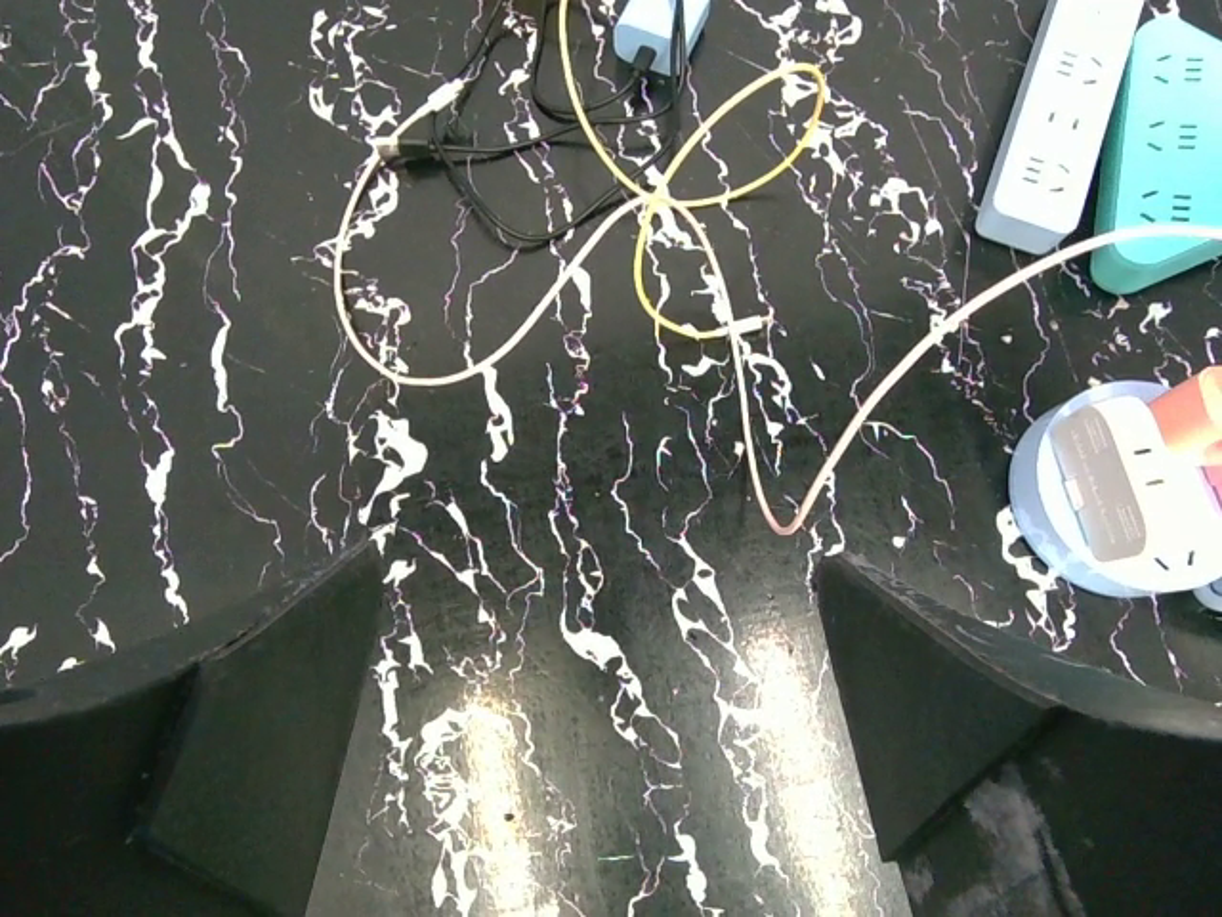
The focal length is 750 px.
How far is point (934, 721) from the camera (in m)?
0.099
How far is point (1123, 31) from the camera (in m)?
0.401
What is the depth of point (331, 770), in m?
0.120
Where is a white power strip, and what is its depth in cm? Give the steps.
Pixel: (1041, 176)
Opposite edges: (1017, 105), (1104, 132)
Span in pixels = sqrt((1104 - 1017)^2 + (132 - 105)^2) = 91 px
Real span ≈ 4.7 cm
Depth = focal length * real span / span in pixels = 750 * 4.7 / 91 = 38.7 cm
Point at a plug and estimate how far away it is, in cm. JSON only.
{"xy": [652, 33], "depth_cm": 40.8}
